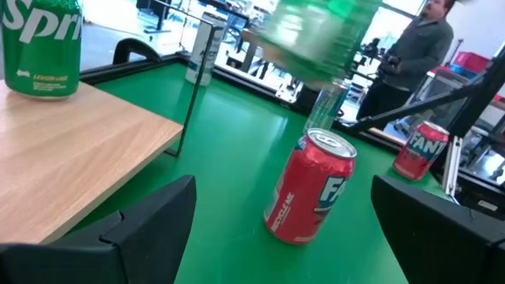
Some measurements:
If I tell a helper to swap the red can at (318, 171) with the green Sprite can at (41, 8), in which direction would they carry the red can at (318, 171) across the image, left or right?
left

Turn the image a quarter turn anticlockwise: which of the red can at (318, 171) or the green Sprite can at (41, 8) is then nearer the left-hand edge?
the green Sprite can

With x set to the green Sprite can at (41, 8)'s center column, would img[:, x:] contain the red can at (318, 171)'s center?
yes

